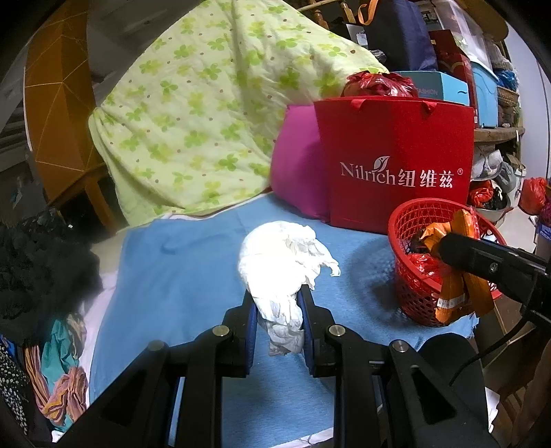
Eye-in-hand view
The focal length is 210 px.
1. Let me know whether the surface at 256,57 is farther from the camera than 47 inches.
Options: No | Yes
No
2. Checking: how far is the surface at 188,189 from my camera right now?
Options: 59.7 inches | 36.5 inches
36.5 inches
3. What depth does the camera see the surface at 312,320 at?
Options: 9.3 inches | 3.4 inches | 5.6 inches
3.4 inches
